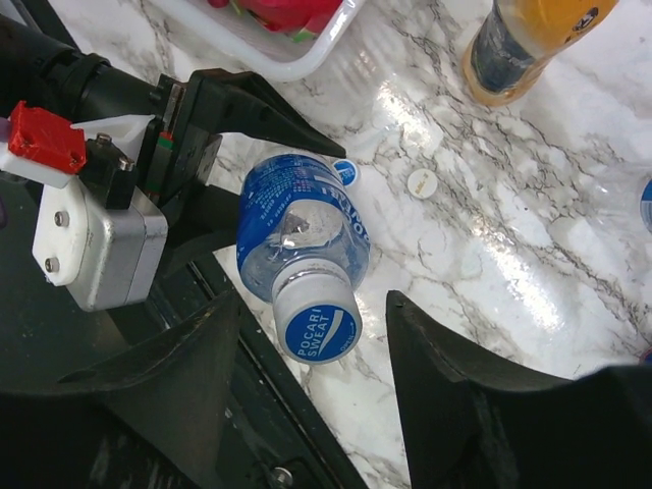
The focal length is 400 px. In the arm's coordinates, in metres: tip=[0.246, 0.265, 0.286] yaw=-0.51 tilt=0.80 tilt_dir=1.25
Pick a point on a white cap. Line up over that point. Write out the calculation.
White cap: at (318, 320)
Where the gripper would land: (312, 299)
Offset right in the image ~ 0.006 m
Offset up in the image ~ -0.004 m
Image right, in the arm's axes = (cos(yaw), sin(yaw)) = (cos(-0.51), sin(-0.51)) = (0.873, -0.488)
Image up, in the arm's axes = (-sin(yaw), cos(yaw)) = (0.488, 0.873)
Move = offset right * image right + offset up * image up = 0.006 * (0.873, -0.488) + (-0.004) * (0.488, 0.873) = (0.003, -0.006) m
Goal = tip + move = (0.246, 0.265) + (0.003, -0.006) = (0.249, 0.259) m
Length of the move = sqrt(0.003**2 + (-0.006)**2) = 0.007 m
Already lined up (within 0.02 m)? 0.007 < 0.02, so yes
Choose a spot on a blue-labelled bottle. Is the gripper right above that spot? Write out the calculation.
Blue-labelled bottle: at (302, 233)
Where the gripper would land: (312, 299)
Offset right in the image ~ -0.008 m
Offset up in the image ~ 0.023 m
Image right, in the arm's axes = (cos(yaw), sin(yaw)) = (cos(-0.51), sin(-0.51)) = (0.873, -0.488)
Image up, in the arm's axes = (-sin(yaw), cos(yaw)) = (0.488, 0.873)
Move = offset right * image right + offset up * image up = -0.008 * (0.873, -0.488) + 0.023 * (0.488, 0.873) = (0.004, 0.024) m
Goal = tip + move = (0.246, 0.265) + (0.004, 0.024) = (0.250, 0.289) m
Length of the move = sqrt(0.004**2 + 0.024**2) = 0.024 m
Lined up (within 0.02 m)? 0.024 >= 0.02, so no
